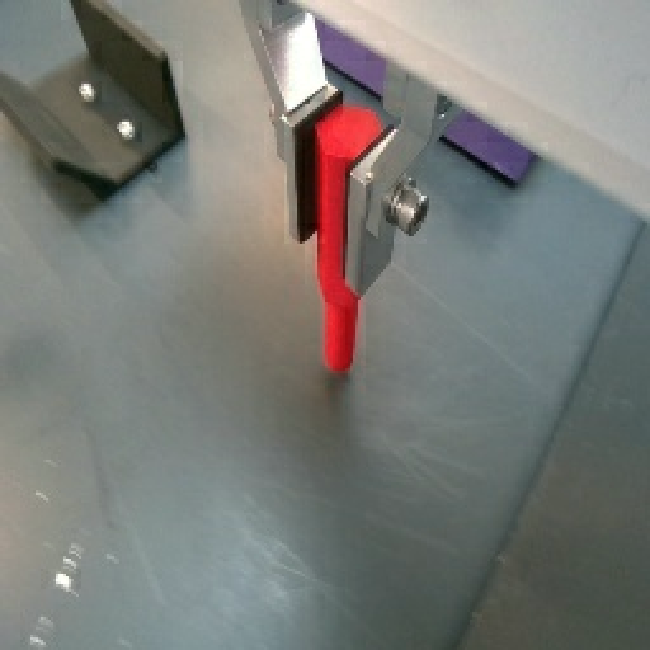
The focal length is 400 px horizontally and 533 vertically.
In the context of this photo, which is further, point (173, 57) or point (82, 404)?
point (173, 57)

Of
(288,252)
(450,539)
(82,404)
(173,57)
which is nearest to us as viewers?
(450,539)

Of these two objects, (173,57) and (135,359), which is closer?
(135,359)

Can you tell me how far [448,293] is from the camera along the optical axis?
9.07 inches

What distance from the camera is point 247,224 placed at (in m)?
0.252

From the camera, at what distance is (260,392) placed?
0.205m

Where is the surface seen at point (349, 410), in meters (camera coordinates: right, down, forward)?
(0.016, 0.032, 0.201)

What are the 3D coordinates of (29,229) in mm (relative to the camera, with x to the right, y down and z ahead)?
(-184, -45, 251)

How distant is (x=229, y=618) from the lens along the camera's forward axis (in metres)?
0.163

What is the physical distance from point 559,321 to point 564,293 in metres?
0.016

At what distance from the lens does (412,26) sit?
72 mm

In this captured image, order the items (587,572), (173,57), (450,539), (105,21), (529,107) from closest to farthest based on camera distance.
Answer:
(529,107) < (587,572) < (450,539) < (105,21) < (173,57)

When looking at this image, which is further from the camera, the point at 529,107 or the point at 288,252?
the point at 288,252

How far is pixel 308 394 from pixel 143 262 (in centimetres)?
12.1

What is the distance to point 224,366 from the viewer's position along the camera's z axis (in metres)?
0.211

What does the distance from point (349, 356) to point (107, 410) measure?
124 millimetres

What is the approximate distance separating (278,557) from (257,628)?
22mm

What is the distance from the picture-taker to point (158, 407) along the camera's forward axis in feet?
0.660

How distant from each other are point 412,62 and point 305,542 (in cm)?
15.0

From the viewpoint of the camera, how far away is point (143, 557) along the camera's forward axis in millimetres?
172

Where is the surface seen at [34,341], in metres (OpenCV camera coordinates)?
(-0.157, 0.007, 0.217)

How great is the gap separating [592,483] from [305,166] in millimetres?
149

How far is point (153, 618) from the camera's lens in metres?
0.163
